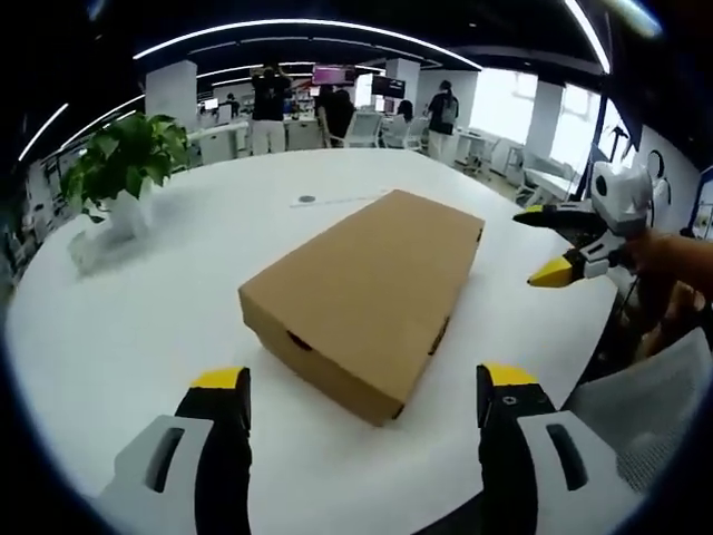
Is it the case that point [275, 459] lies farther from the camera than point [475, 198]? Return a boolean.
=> False
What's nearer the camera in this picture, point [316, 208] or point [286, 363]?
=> Point [286, 363]
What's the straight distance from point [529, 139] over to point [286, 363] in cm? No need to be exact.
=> Approx. 562 centimetres
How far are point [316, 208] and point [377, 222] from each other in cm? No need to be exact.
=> Approx. 26 centimetres
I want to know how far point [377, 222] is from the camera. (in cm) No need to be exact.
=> Approx. 28 centimetres
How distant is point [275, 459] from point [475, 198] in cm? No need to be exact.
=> Approx. 77 centimetres
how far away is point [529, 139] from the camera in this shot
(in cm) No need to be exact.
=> Approx. 357 centimetres
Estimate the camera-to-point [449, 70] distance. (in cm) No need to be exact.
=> Approx. 450 centimetres
